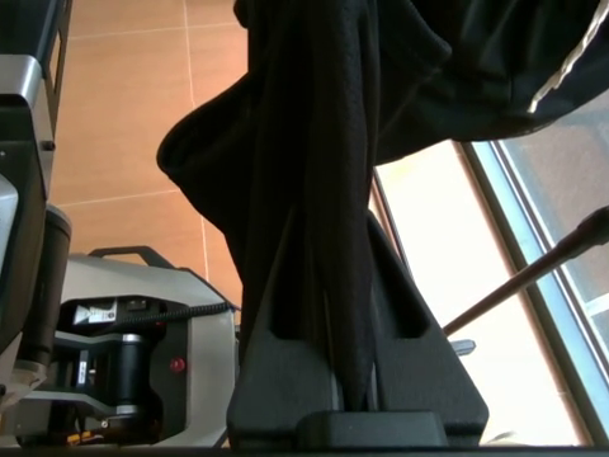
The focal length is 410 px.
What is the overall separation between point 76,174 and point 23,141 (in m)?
1.079

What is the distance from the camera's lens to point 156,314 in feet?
3.005

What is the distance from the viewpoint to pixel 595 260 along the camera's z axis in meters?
1.205

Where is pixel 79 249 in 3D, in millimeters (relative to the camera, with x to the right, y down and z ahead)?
(-671, 63, 1210)

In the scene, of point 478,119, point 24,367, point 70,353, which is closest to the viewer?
point 24,367

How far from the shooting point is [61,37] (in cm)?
42.6

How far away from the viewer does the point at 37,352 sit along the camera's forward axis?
0.382m

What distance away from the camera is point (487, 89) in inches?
21.10

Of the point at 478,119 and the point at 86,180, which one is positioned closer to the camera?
the point at 478,119

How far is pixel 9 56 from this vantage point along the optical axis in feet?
1.218

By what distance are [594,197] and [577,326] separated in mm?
371

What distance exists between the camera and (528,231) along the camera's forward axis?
1249mm

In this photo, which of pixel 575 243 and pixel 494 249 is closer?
pixel 575 243

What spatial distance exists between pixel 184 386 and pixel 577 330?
3.546 ft

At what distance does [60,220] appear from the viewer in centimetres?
44.3

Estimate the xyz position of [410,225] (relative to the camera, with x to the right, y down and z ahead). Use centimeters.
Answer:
(34.5, -0.9, 133.5)

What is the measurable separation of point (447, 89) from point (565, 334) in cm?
94.7

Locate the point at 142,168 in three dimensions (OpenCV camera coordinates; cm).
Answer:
(-53.3, -19.9, 134.7)

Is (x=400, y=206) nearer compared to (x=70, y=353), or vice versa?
(x=70, y=353)

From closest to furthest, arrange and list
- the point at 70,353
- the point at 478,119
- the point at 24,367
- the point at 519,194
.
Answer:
1. the point at 24,367
2. the point at 478,119
3. the point at 70,353
4. the point at 519,194

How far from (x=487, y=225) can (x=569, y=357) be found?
1.468 feet

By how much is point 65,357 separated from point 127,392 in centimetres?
14.8

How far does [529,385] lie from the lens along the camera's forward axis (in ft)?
3.764
